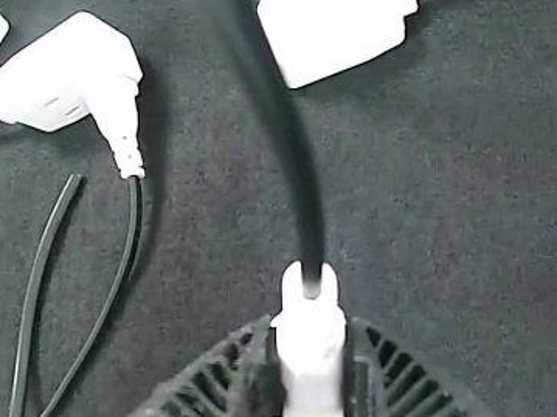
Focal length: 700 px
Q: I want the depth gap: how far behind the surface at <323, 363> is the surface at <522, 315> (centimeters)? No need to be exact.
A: Subtracting the depth of the surface at <323, 363> from that of the surface at <522, 315> gives 10cm.
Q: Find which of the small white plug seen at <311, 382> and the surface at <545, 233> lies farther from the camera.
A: Of the small white plug seen at <311, 382> and the surface at <545, 233>, the one with the larger depth is the surface at <545, 233>.
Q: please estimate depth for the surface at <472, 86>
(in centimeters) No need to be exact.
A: The photo places the surface at <472, 86> at a depth of 26cm.
